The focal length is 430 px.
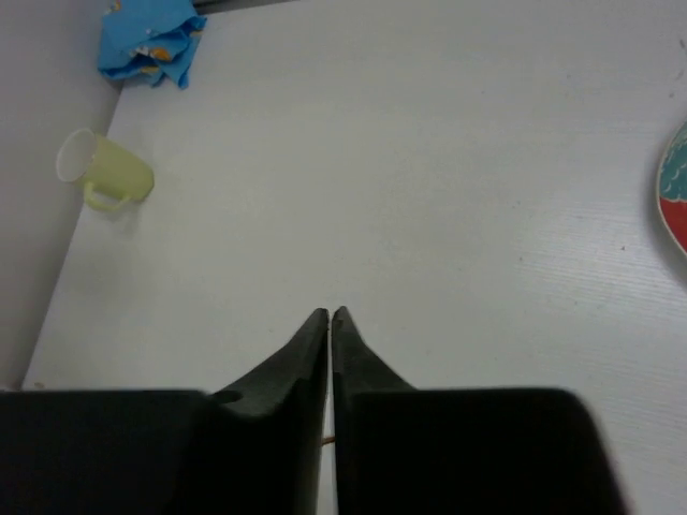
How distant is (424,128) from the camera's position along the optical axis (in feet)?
1.60

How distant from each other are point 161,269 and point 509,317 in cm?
48.0

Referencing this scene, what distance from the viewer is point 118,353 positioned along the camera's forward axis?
24.45 inches

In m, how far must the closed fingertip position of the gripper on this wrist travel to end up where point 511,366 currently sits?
0.30

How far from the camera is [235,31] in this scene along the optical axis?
0.67m

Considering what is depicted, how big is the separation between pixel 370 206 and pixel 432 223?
7.7cm

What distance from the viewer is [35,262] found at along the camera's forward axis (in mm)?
714

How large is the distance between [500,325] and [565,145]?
19.1cm

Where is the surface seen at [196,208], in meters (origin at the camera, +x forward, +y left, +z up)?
(0.617, 0.217, 0.076)

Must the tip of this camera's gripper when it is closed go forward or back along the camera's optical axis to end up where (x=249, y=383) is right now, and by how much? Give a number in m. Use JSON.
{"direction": "back", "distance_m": 0.066}

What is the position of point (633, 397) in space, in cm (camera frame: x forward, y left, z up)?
(35.3, -24.2, -11.5)

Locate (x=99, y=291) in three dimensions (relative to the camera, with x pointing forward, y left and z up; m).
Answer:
(0.671, 0.392, -0.049)

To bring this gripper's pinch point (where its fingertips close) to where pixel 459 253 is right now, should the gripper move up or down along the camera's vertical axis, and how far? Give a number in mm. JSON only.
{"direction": "up", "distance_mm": 26}

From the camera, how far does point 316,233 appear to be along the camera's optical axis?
519mm

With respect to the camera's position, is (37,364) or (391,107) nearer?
(391,107)

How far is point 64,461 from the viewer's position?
3.1cm

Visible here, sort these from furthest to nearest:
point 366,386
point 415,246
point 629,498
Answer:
point 415,246 → point 629,498 → point 366,386

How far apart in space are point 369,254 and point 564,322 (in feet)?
0.68

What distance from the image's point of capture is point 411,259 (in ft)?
1.51

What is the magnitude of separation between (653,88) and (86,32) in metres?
0.84

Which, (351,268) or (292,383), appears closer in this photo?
(292,383)

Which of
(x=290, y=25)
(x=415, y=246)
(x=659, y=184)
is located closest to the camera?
(x=659, y=184)

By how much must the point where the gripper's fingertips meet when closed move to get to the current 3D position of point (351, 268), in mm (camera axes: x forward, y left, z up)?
(339, -12, 10)

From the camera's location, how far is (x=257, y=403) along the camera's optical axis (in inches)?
2.70

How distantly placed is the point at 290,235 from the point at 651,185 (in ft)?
1.25

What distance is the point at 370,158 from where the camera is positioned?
0.51 m

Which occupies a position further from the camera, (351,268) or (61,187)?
(61,187)
